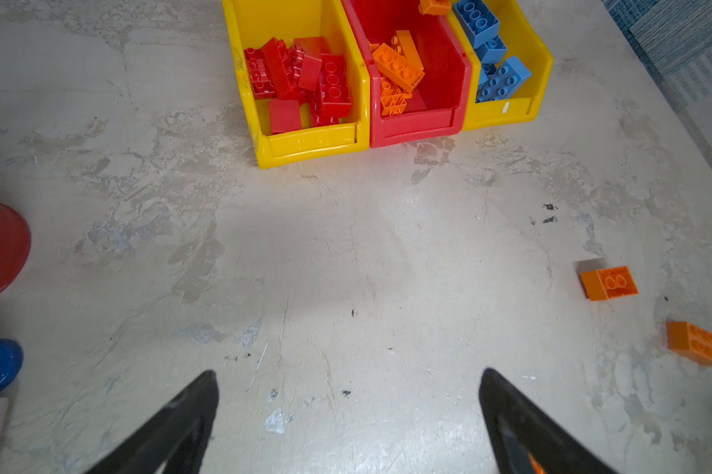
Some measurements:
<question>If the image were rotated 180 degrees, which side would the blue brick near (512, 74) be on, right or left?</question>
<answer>left</answer>
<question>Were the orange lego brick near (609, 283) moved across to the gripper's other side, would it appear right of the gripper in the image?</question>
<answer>no</answer>
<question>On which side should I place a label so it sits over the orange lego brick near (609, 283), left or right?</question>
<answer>right</answer>
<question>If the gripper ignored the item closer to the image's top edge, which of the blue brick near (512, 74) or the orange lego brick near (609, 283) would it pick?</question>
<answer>the orange lego brick</answer>
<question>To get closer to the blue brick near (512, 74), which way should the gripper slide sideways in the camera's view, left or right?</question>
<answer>right</answer>
